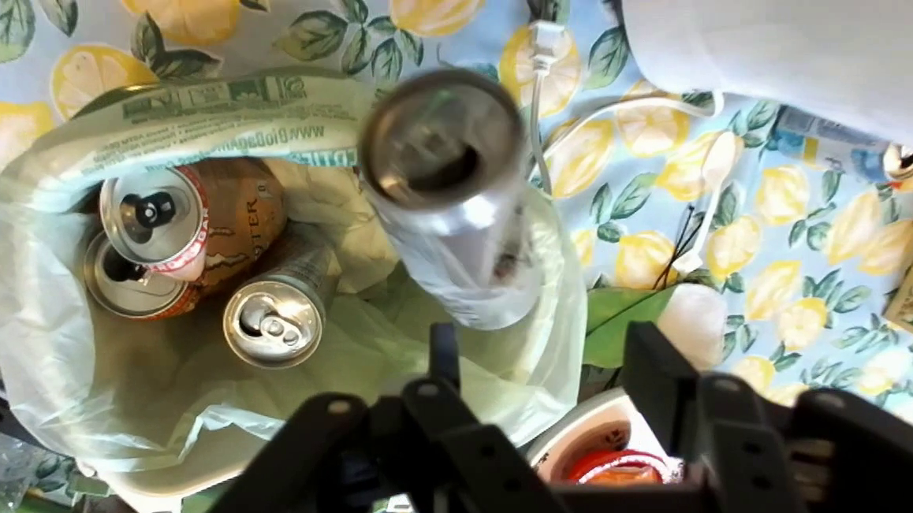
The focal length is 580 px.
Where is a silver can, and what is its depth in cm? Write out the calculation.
Position in the image: (274, 312)
Opposite edges: (256, 276), (323, 327)
Size in the image = sqrt((323 - 256)**2 + (327 - 276)**2) = 84 px
Physical size ~ 4.8 cm
Depth = focal length * physical size / size in the image = 580 * 4.8 / 84 = 33.1 cm
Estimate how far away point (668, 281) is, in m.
0.631
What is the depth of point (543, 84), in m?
0.497
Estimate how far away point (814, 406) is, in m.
0.116
